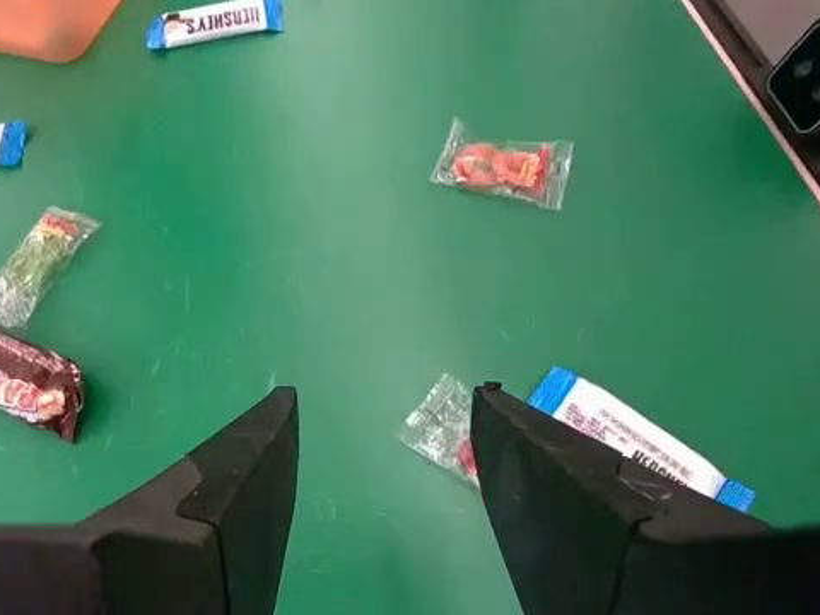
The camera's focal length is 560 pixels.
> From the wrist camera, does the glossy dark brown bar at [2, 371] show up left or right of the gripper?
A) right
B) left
B) left
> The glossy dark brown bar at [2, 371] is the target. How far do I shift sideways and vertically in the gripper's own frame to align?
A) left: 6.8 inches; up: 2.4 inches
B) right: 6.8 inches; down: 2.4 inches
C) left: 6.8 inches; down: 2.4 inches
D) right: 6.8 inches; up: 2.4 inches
C) left: 6.8 inches; down: 2.4 inches
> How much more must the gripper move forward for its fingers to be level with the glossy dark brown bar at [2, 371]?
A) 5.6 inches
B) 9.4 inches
A) 5.6 inches
